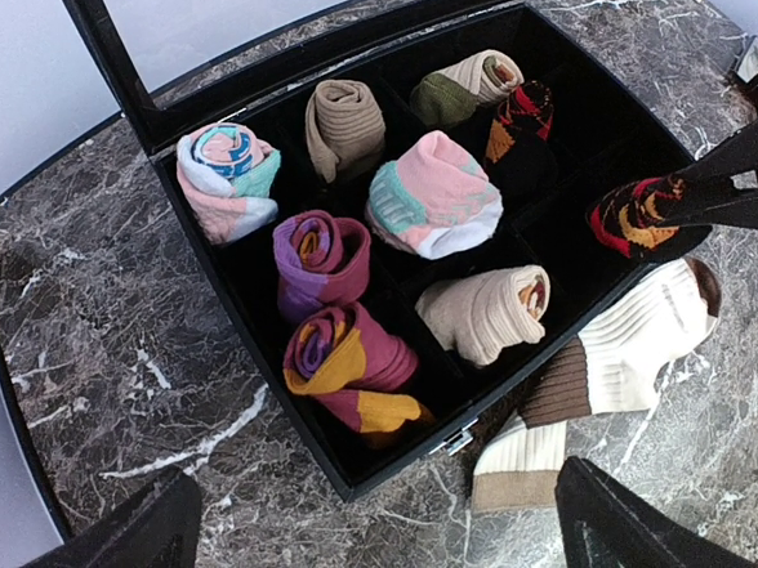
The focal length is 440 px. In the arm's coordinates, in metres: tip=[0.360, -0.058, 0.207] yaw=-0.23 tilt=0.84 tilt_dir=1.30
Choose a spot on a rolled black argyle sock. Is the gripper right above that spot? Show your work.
Rolled black argyle sock: at (633, 213)
Spot straight below the gripper: (368, 470)
Offset right in the image ≈ 0.143 m
Offset up in the image ≈ 0.118 m
Image right, in the arm's axes = (cos(yaw), sin(yaw)) = (cos(-0.23), sin(-0.23)) = (0.974, -0.228)
Image up, in the arm's axes = (-sin(yaw), cos(yaw)) = (0.228, 0.974)
Move = offset right · image right + offset up · image up = 0.143 · (0.974, -0.228) + 0.118 · (0.228, 0.974) = (0.166, 0.082) m
Goal = tip + move = (0.360, -0.058) + (0.166, 0.082) = (0.526, 0.024) m
Distance to move = √(0.166² + 0.082²) = 0.185 m
Lined up (within 0.02 m)? 0.185 ≥ 0.02, so no
